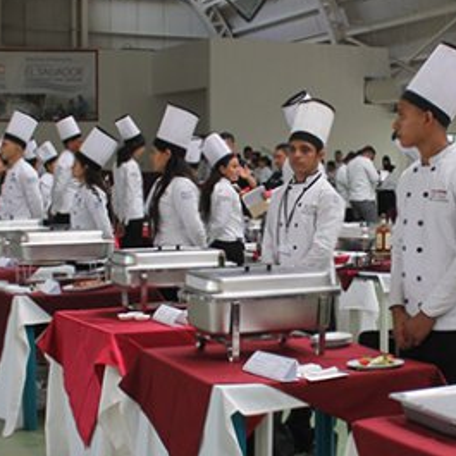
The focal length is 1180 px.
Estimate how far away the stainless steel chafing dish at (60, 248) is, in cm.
481.1
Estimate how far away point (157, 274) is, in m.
3.86
